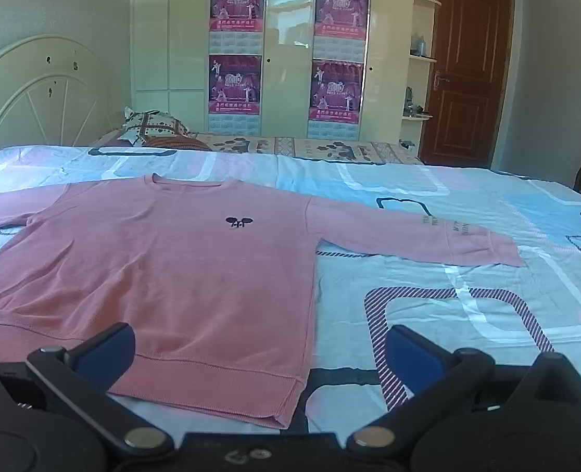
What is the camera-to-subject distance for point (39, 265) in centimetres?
48.2

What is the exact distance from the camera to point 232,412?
1.050 feet

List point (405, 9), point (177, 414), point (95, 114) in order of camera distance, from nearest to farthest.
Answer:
1. point (177, 414)
2. point (95, 114)
3. point (405, 9)

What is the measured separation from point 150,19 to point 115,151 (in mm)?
2087

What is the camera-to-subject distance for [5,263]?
47.5 centimetres

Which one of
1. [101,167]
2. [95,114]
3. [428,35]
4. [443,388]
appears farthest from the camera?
[428,35]

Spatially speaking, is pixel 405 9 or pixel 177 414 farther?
pixel 405 9

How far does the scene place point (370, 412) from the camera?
33.5 cm

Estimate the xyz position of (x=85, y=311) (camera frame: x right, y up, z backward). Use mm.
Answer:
(-244, -91, -411)

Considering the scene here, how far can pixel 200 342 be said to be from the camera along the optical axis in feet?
1.288

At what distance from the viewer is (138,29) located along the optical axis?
8.068 ft

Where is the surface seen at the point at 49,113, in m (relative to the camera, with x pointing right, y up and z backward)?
(-1.147, 0.595, -1.539)

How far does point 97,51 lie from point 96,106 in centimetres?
38.6

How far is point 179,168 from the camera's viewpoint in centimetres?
88.2

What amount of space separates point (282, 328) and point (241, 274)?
0.384 feet

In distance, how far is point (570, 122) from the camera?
2.411 meters

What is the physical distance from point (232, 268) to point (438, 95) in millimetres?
3369

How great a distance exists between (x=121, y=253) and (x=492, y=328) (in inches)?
20.98

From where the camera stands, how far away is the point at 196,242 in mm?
584

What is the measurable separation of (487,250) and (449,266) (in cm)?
10.6

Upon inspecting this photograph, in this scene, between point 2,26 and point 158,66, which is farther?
point 158,66

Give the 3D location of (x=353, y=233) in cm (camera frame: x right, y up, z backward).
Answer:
(10.7, 0.4, -65.1)

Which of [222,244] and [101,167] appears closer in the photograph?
[222,244]
